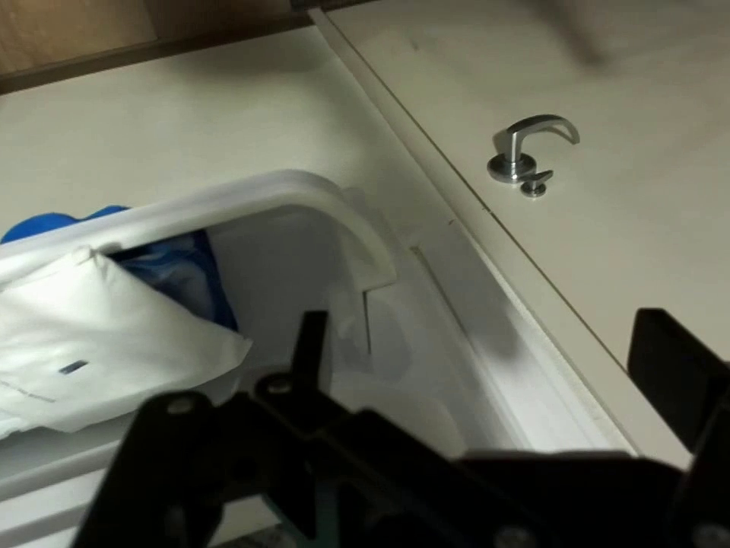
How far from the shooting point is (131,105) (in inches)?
47.86

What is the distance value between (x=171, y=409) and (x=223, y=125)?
1060 millimetres

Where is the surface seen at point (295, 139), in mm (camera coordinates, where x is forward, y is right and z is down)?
(1009, -125, -242)

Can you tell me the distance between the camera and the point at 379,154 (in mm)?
930

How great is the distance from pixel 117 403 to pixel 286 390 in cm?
27.8

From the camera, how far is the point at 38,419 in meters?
0.343

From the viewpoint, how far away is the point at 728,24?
45.11 inches

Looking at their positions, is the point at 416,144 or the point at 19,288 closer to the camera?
the point at 19,288

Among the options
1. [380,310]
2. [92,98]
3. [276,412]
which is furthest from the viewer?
[92,98]

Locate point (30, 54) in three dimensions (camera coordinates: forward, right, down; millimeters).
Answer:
(1407, -828, -544)

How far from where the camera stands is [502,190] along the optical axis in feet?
2.653

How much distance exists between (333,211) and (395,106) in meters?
0.801

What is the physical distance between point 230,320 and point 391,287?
131 mm

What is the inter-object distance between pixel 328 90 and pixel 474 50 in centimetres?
33.5

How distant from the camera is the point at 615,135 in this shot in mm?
882

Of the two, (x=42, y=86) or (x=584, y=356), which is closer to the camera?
(x=584, y=356)

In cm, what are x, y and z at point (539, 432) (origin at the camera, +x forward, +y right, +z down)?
(51.0, 16.1, 14.6)

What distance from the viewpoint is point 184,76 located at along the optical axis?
4.279ft

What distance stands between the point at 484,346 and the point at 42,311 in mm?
435

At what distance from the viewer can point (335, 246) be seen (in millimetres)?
346

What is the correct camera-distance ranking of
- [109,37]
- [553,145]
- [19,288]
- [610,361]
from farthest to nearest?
[109,37] → [553,145] → [610,361] → [19,288]

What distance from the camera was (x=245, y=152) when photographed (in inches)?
39.28

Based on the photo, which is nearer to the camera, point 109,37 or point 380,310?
point 380,310
